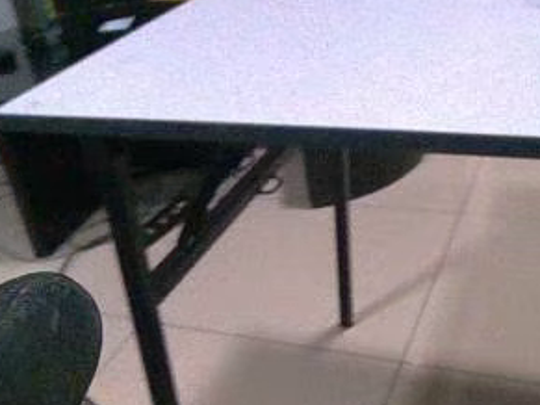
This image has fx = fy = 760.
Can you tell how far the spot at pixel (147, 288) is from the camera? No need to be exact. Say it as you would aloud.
Seven hundred fifty-six millimetres
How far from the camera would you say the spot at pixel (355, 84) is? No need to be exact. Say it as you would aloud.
Five hundred seventy-one millimetres
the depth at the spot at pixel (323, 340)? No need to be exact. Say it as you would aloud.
One thousand three hundred twenty-two millimetres
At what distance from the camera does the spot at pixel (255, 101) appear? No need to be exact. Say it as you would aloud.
Five hundred seventy-two millimetres
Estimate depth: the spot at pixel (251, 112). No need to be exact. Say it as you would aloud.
Five hundred fifty-three millimetres
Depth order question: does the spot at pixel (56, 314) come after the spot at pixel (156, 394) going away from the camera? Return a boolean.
False
